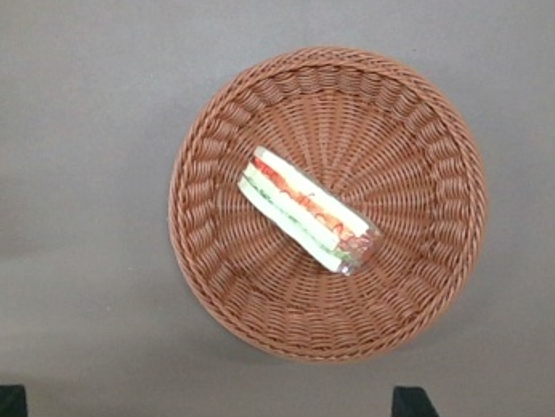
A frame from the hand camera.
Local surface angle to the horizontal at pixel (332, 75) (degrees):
64 degrees
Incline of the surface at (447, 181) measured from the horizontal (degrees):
56 degrees
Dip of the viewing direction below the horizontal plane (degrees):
84 degrees
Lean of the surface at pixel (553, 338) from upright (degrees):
90 degrees
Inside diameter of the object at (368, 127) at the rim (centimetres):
27 centimetres
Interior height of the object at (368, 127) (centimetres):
5 centimetres
